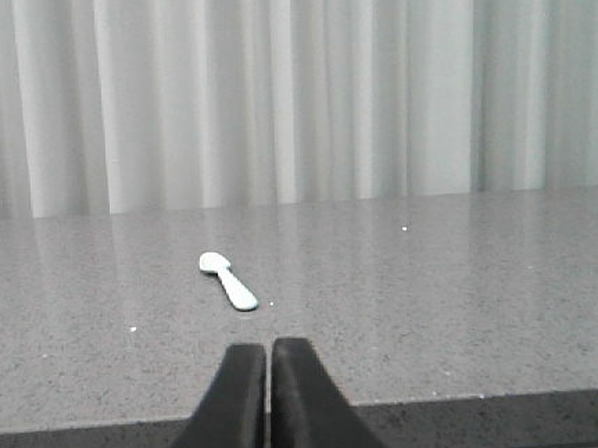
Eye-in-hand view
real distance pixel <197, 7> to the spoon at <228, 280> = 495 mm
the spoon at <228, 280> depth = 660 mm
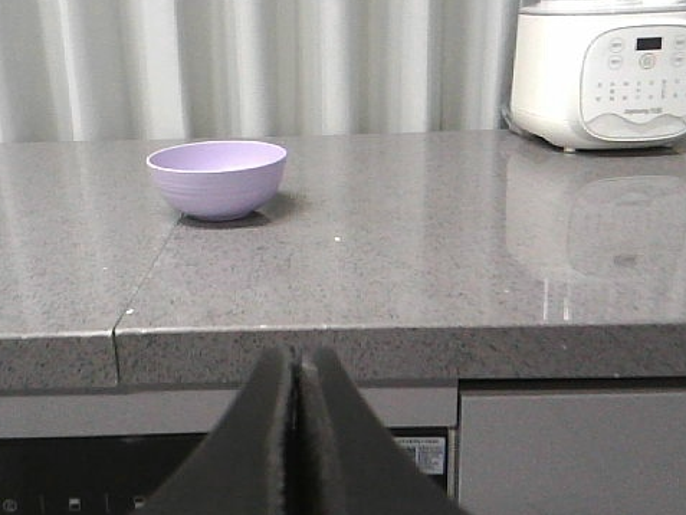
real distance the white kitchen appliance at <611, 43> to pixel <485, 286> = 445 mm
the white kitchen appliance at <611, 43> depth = 814 mm
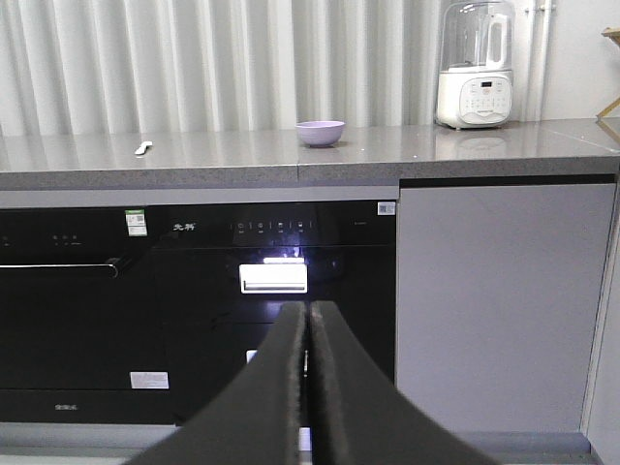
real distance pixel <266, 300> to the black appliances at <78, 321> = 473 mm
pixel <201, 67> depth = 1680 mm
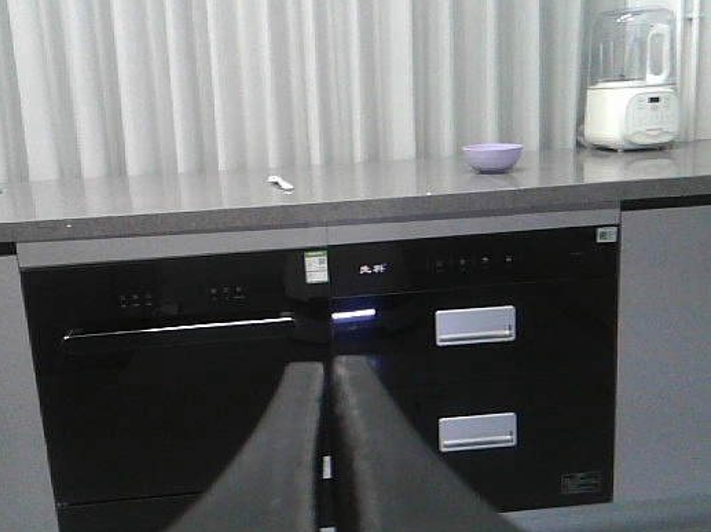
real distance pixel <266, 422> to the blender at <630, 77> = 1956 mm
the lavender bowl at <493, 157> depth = 1505 mm
